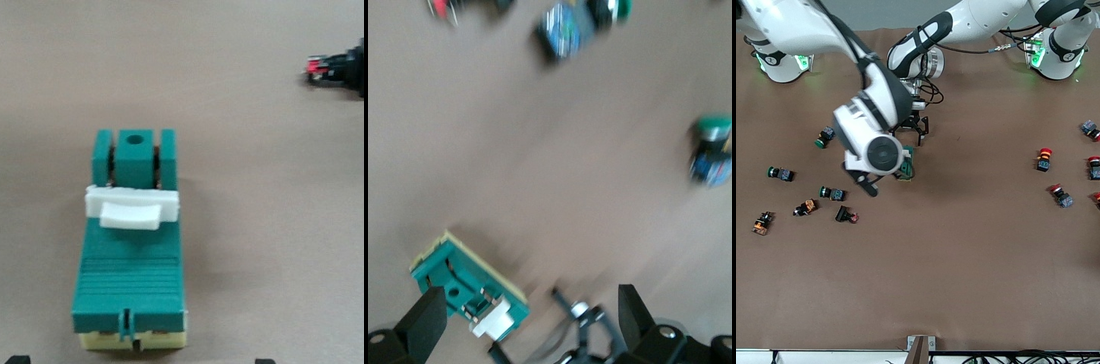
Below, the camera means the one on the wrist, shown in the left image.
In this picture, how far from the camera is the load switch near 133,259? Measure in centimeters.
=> approx. 16.0 centimeters
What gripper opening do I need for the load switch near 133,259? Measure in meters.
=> approx. 0.043 meters
